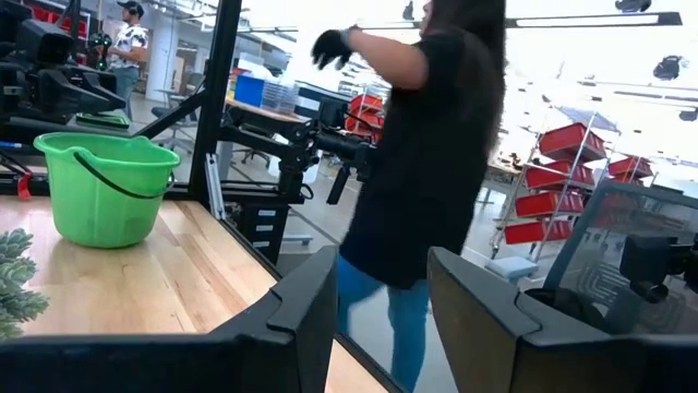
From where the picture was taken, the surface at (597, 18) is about 3492 millimetres away.
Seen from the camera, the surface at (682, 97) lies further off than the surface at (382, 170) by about 2468 millimetres.
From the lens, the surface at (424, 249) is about 810 millimetres away.
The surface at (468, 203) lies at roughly 816 millimetres from the camera.
